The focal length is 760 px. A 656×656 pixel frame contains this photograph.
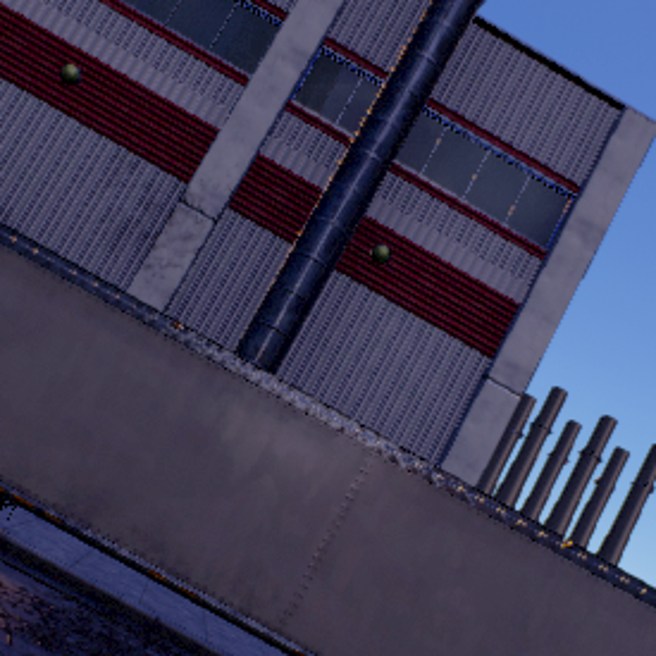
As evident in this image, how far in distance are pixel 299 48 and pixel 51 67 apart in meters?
5.65

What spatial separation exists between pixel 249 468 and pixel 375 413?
853 centimetres

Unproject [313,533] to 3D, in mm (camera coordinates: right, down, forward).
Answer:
(-187, 2511, 9020)

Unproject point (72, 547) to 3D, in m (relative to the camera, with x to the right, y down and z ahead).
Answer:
(-4.74, 4.09, 13.42)

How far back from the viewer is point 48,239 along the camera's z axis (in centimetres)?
1677

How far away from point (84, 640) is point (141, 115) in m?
12.3

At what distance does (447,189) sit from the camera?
18.8 m

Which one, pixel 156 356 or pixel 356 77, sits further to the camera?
pixel 356 77

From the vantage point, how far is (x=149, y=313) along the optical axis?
9.33 m

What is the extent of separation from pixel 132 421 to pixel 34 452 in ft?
3.97

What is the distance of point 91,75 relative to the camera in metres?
17.7

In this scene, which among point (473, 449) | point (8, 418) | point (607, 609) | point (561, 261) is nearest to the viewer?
point (8, 418)

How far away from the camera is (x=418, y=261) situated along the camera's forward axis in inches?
718

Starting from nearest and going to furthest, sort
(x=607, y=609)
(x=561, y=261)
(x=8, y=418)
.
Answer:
(x=8, y=418), (x=607, y=609), (x=561, y=261)

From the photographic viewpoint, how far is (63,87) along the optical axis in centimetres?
1751

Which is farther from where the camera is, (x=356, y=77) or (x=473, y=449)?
(x=356, y=77)

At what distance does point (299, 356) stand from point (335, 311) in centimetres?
134

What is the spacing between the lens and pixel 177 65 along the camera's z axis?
18.1 metres

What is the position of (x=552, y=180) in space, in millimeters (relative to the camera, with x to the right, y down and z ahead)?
(5249, -3378, 19215)

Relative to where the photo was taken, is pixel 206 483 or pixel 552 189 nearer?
pixel 206 483

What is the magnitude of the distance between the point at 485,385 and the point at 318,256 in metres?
5.05

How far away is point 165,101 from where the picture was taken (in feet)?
58.6

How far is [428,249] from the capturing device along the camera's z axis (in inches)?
721
